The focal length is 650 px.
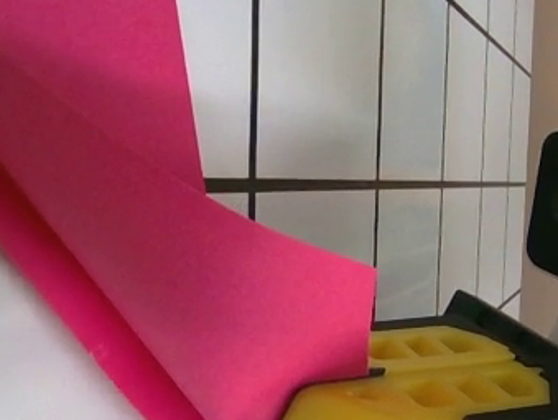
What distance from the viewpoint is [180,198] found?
0.114 m

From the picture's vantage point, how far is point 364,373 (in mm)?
146

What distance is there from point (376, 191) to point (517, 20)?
0.346m

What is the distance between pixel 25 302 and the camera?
11.9 cm

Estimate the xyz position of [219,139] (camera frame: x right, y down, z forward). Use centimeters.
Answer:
(-1.6, -1.8, 17.1)

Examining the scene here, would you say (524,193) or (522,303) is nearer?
(524,193)

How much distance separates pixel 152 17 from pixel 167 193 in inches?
2.02

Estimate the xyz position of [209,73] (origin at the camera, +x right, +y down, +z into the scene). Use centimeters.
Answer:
(-1.8, -3.5, 16.6)

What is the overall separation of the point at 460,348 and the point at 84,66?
116mm

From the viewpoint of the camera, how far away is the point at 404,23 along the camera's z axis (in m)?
0.296

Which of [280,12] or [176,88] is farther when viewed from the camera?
[280,12]

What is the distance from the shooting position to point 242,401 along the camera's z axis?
13.6 centimetres

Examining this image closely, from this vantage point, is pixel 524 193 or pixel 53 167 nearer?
pixel 53 167

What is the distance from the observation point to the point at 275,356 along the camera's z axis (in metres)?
0.133

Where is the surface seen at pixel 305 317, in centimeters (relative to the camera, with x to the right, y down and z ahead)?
(0.5, 2.2, 13.1)

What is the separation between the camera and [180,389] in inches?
5.68

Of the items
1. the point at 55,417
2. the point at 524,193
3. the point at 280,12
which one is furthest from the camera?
the point at 524,193

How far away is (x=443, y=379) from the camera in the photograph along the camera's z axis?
5.89 inches

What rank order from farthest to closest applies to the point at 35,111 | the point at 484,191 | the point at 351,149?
the point at 484,191
the point at 351,149
the point at 35,111

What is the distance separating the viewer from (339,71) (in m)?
0.236

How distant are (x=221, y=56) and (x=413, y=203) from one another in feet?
0.574

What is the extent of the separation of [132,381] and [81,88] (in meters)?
0.062

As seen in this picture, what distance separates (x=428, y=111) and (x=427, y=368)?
0.203 m
